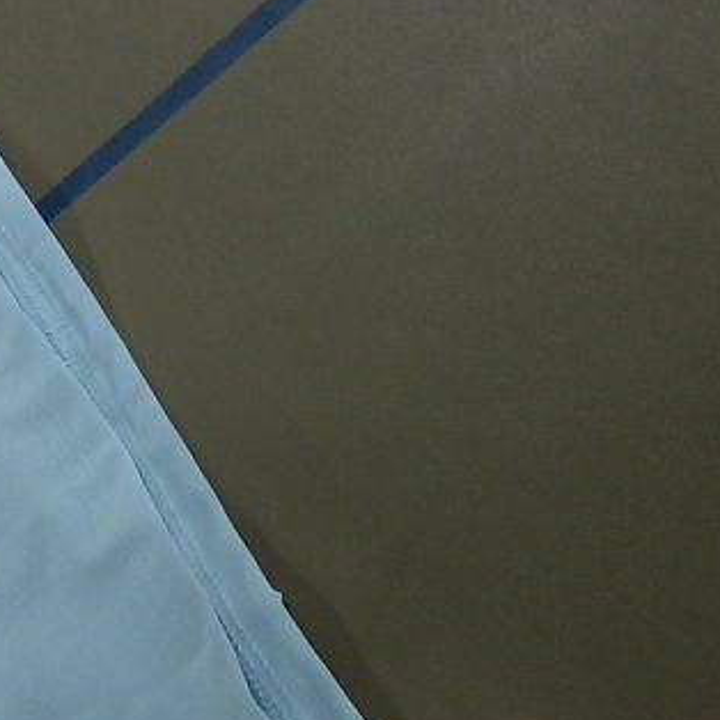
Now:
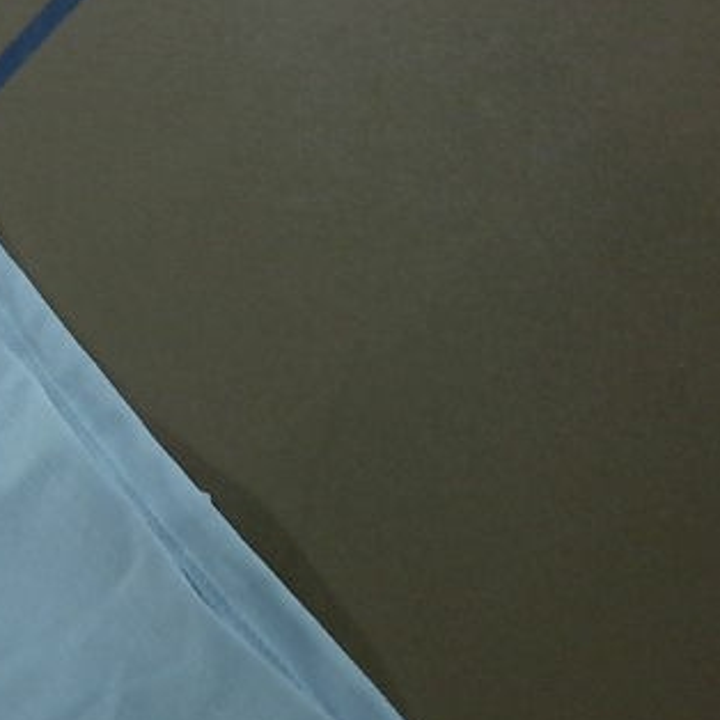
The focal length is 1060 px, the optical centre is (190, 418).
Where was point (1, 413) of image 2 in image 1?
[91, 482]
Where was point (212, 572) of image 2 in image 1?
[276, 668]
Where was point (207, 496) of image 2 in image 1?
[279, 596]
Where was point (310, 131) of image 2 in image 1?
[412, 254]
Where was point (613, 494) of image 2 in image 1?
[664, 661]
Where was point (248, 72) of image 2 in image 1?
[357, 183]
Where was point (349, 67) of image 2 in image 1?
[456, 195]
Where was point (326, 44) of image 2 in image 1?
[436, 168]
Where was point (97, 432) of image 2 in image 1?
[180, 514]
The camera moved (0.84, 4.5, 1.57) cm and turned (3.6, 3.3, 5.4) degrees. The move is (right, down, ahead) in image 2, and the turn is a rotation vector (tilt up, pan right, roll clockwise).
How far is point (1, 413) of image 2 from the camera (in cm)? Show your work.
In image 1: (91, 482)
Lens distortion: small
Without the rotation = (91, 482) rotated by (-3.6, -3.3, -5.4) degrees = (38, 562)
Parallax in y = 562 - 413 = 149 px
Pixels from centre = 562 - 418 = 144 px
Depth = (focal length × move down - pixels from centre × move ahead) / parallax = (1060 × 4.5 - 144 × 1.57) / 149 = (4770 - 226.08) / 149 = 4543.92 / 149 = 30.5 cm
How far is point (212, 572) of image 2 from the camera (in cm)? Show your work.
In image 1: (276, 668)
Lens distortion: small
Without the rotation = (276, 668) rotated by (-3.6, -3.3, -5.4) degrees = (242, 732)
Parallax in y = 732 - 572 = 160 px
Pixels from centre = 732 - 418 = 314 px
Depth = (focal length × move down - pixels from centre × move ahead) / parallax = (1060 × 4.5 - 314 × 1.57) / 160 = (4770 - 492.98) / 160 = 4277.02 / 160 = 26.7 cm
